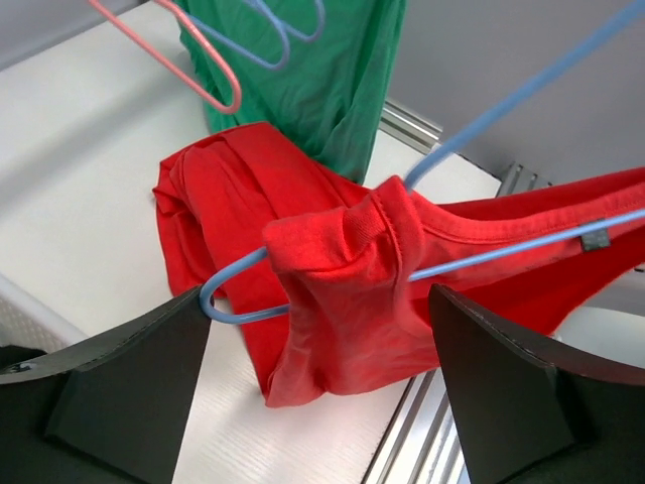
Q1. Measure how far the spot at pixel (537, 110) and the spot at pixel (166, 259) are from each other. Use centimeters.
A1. 59 cm

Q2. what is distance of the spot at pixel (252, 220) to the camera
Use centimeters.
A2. 45 cm

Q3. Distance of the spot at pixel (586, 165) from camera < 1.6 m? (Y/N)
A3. Y

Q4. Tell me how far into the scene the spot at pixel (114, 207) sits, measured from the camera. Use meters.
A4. 0.50 m

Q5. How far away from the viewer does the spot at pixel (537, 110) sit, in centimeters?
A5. 62 cm

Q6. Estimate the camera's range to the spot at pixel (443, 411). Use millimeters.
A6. 461 mm

